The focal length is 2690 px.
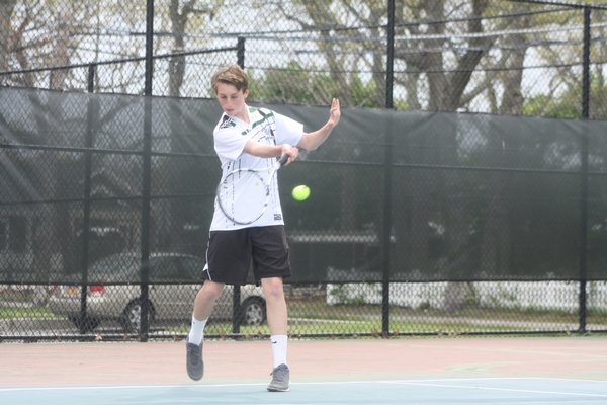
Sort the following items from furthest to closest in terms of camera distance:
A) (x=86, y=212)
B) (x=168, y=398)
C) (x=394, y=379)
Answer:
(x=86, y=212)
(x=394, y=379)
(x=168, y=398)

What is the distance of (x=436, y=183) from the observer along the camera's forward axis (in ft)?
78.9

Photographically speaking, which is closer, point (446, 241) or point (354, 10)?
point (446, 241)

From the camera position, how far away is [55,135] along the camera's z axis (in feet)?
69.7

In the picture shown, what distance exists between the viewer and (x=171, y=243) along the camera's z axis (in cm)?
2194

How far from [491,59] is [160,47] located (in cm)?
1888

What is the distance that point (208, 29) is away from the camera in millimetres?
29609

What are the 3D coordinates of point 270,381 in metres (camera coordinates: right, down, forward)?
(-0.19, 1.04, 15.63)

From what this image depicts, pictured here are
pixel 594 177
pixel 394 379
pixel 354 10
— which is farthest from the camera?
pixel 354 10

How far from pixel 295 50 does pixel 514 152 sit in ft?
23.3

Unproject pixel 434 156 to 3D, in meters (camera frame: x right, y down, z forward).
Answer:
(1.17, -0.41, 24.05)

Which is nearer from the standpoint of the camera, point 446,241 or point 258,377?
point 258,377

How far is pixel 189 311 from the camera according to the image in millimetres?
23812

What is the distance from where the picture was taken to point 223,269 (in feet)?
48.8

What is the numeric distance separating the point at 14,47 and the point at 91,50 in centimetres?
91

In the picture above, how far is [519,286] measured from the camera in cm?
3234

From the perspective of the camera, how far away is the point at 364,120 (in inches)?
935

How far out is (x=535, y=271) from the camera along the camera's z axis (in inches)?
982

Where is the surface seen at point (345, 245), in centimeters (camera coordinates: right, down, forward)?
(37, 38, 2356)

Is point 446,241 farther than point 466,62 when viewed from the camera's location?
No

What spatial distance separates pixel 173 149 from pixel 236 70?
7.50 metres

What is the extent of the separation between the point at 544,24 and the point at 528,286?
15619 mm

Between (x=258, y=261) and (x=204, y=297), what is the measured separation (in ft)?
1.23
